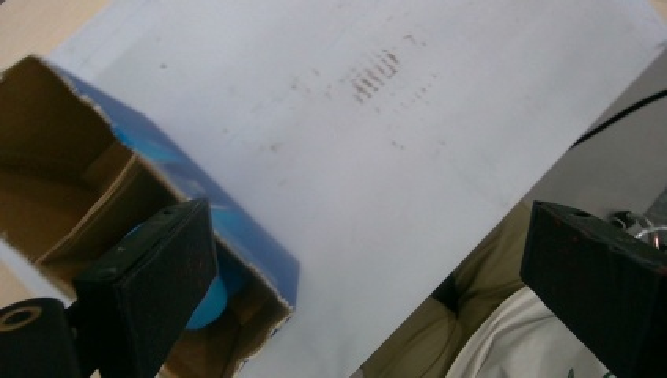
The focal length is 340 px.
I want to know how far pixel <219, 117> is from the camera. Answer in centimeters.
about 39.7 centimeters
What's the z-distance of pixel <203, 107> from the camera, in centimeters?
about 39.5 centimeters
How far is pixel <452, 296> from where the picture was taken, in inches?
about 24.1 inches
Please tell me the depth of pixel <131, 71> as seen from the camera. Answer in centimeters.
about 38.7 centimeters
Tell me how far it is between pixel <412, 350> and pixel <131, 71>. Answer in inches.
about 21.2 inches
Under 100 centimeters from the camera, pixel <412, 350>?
yes
